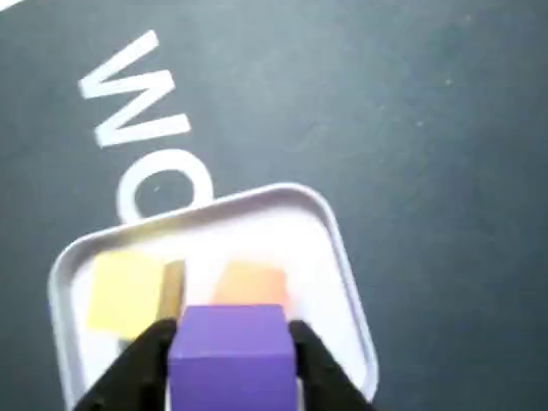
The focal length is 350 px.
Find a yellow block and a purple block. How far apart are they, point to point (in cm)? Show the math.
Yellow block: at (124, 292), depth ≈ 12.8 cm
Purple block: at (232, 364), depth ≈ 8.7 cm
Gap in the image plane ≈ 4.0 cm
Depth gap = 12.8 - 8.7 = 4.1 cm
Total distance = √(gap in the image plane² + depth gap²) = √(4.0² + 4.1²) = 5.7 cm
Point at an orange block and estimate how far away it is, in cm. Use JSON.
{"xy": [252, 281], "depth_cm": 13.6}
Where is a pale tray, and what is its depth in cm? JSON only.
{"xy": [211, 208], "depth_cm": 14.7}
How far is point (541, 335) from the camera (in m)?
0.131
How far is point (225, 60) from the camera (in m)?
0.163
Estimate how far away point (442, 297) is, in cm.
13.8
